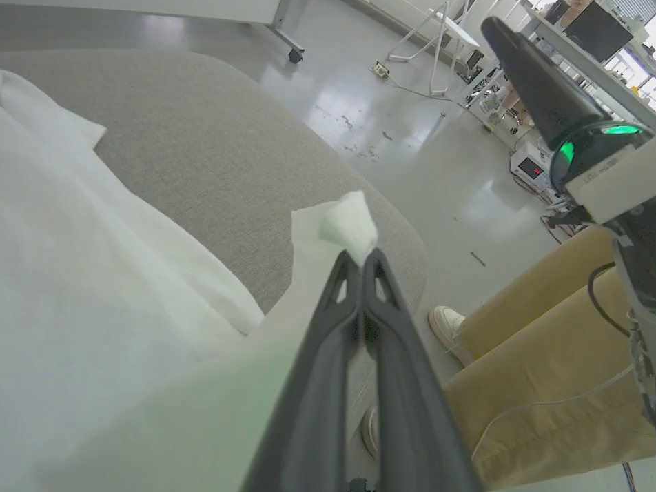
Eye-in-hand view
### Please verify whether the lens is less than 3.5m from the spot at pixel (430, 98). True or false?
true

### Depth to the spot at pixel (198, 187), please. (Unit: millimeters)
The depth is 332mm.

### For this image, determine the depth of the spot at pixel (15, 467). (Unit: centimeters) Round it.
About 17cm.

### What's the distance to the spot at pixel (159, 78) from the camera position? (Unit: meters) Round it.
0.42m.

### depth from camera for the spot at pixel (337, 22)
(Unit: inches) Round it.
About 88in.

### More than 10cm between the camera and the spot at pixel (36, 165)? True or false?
true

